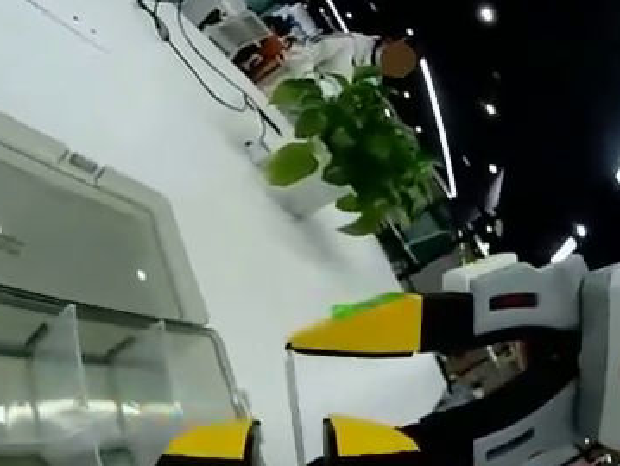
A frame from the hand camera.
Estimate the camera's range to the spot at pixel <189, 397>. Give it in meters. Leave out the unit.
0.201
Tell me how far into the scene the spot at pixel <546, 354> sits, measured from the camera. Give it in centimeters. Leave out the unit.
14.5
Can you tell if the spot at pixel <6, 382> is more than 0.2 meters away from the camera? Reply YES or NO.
NO.
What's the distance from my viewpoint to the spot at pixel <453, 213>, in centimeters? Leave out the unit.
219.8
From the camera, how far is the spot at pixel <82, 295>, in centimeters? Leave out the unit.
15.4
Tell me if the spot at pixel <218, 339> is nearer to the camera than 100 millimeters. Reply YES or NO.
NO.
